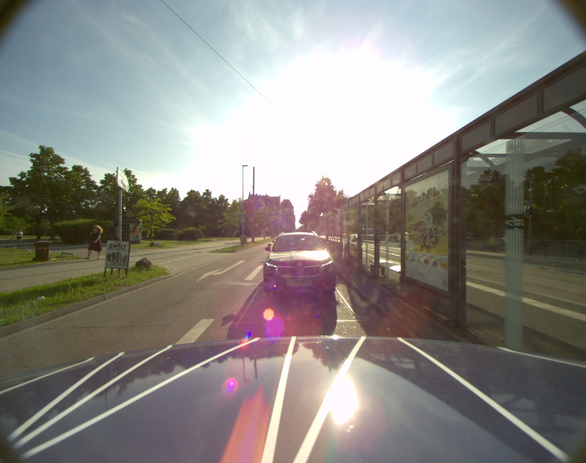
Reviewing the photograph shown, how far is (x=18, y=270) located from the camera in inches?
317

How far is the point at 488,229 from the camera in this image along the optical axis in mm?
22639

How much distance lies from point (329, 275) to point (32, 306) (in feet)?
21.5

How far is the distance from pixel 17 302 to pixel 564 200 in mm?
33622

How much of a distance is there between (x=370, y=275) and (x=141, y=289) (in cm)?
682

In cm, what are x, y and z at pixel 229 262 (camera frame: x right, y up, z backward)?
(-366, -163, -1170)

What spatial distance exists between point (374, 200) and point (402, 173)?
4.92 ft

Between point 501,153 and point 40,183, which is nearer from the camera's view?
point 501,153

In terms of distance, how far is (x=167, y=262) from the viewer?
10963 millimetres

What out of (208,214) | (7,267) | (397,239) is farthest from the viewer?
(208,214)

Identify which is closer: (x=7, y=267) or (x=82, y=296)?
(x=82, y=296)

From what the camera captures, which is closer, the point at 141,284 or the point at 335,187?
the point at 141,284

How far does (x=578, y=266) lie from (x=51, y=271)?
69.8 feet

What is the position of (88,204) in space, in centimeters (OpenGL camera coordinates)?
(-4082, 576, -4074)

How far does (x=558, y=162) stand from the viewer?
3008 mm

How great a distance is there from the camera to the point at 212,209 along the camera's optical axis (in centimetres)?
5911

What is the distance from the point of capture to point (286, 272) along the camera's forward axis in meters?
4.49

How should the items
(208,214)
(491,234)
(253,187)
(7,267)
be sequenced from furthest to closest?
(208,214) > (253,187) > (491,234) > (7,267)

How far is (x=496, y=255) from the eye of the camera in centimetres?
1292

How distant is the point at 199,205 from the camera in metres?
51.1

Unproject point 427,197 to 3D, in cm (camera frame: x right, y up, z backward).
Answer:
(211, 58, -325)

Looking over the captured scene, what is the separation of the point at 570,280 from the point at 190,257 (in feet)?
57.5

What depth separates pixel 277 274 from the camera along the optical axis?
4.44 m
